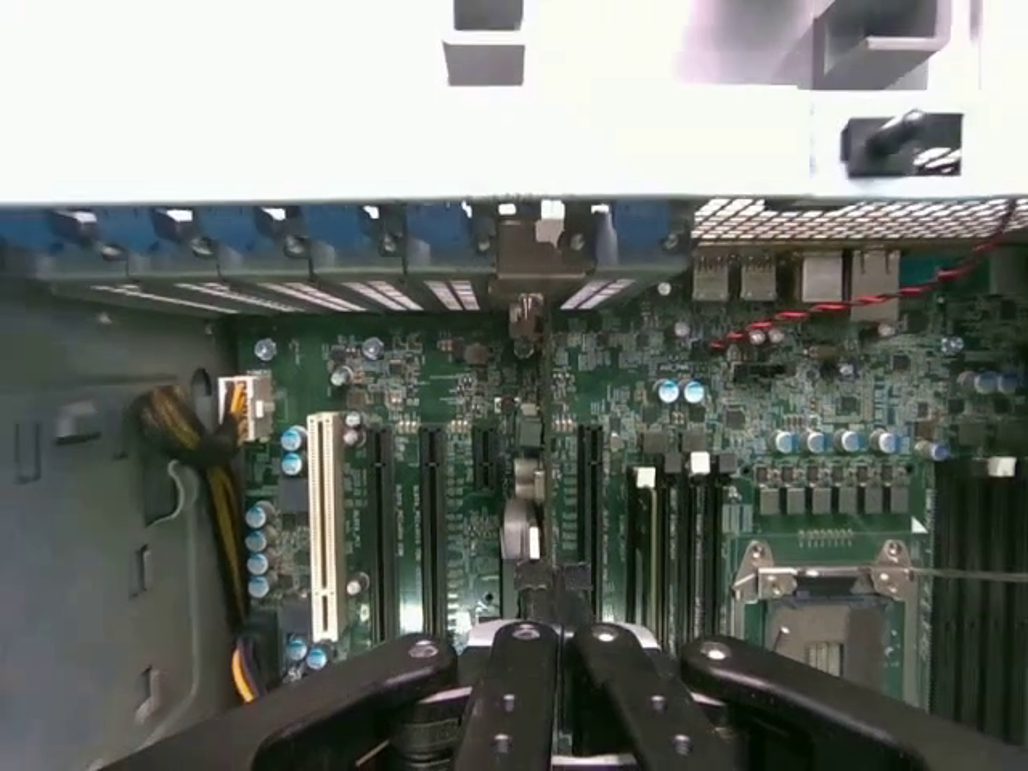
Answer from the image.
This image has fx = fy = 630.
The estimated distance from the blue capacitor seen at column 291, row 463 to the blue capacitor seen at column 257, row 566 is 0.042 m.
